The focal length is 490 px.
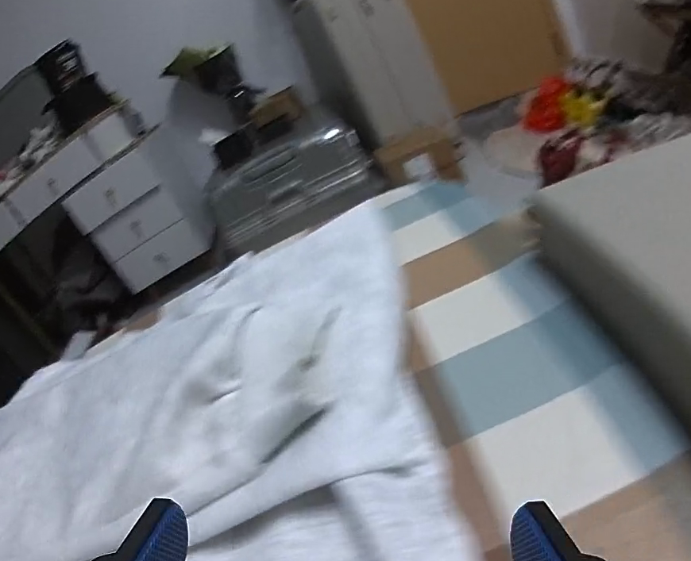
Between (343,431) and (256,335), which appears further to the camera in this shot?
(256,335)

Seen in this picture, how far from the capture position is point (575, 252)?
0.267 m

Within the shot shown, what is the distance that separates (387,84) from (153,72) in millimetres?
930

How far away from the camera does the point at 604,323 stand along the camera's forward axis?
0.255 m

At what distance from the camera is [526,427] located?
0.731 ft

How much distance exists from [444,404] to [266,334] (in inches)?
4.79

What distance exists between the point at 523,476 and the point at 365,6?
4.972 ft

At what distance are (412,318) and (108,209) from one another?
1.499m

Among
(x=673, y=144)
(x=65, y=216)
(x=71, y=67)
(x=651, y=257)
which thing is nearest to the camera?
(x=651, y=257)

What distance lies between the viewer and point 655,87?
1.336 metres

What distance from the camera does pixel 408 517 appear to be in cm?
17.8

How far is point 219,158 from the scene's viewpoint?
5.047 feet

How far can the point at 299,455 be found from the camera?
8.61 inches

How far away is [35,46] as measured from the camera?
1.566 metres

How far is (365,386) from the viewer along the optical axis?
0.234 m

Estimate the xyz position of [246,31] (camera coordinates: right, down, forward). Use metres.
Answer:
(-0.379, -1.000, 1.737)

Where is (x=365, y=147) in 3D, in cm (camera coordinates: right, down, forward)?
(7.0, -47.3, 168.9)

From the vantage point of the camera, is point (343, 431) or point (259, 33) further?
point (259, 33)

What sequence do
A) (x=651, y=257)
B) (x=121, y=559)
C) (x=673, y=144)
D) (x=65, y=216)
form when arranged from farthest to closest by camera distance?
1. (x=65, y=216)
2. (x=673, y=144)
3. (x=651, y=257)
4. (x=121, y=559)

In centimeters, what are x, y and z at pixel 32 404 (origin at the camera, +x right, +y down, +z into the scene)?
(-29.1, 10.1, 37.6)

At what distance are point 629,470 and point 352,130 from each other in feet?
5.629

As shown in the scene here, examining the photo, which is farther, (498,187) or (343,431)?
(498,187)

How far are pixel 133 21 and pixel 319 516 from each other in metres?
2.004
